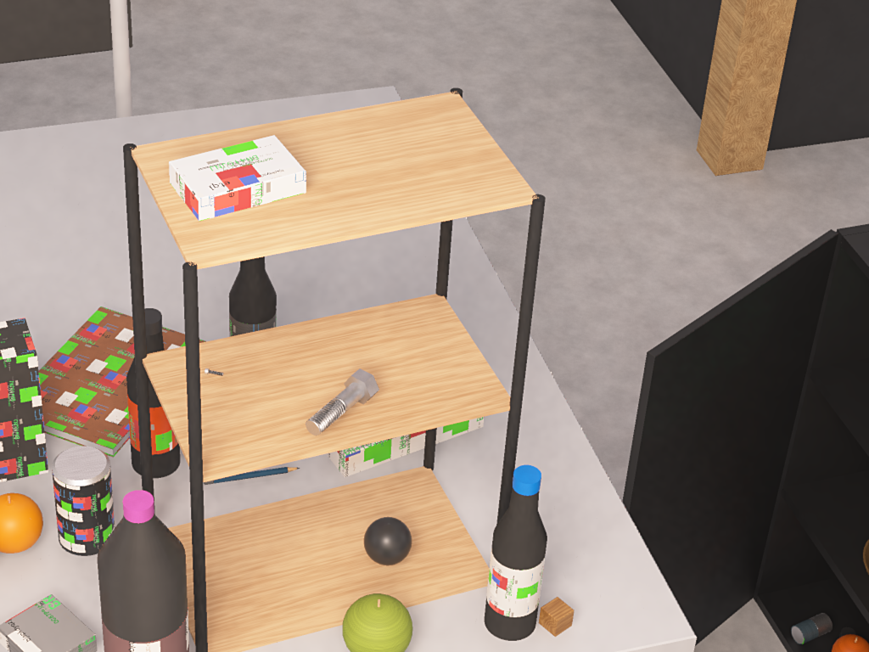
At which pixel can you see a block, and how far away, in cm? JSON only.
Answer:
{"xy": [556, 616], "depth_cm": 213.7}

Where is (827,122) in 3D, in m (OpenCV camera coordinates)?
(0.898, -0.464, 4.305)

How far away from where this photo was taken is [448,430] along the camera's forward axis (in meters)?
2.389

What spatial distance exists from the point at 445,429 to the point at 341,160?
1.905 ft

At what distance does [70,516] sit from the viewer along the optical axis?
216.2cm

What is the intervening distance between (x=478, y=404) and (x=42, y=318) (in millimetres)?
775

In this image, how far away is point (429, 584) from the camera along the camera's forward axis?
7.199 ft

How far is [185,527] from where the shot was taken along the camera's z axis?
224.4 cm

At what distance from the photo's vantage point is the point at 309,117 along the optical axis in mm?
1956

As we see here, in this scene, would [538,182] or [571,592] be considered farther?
[538,182]

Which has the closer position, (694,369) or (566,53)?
(694,369)

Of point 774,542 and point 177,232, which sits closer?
point 177,232

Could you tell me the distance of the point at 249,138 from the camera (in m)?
1.918

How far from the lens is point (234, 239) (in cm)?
178.3

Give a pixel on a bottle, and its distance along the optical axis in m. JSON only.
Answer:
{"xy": [142, 582], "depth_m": 1.856}

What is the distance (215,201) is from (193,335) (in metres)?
0.130

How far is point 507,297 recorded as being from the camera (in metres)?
2.638

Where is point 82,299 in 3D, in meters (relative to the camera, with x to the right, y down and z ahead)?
(-0.482, -0.037, 2.581)

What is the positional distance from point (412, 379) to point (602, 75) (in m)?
2.592
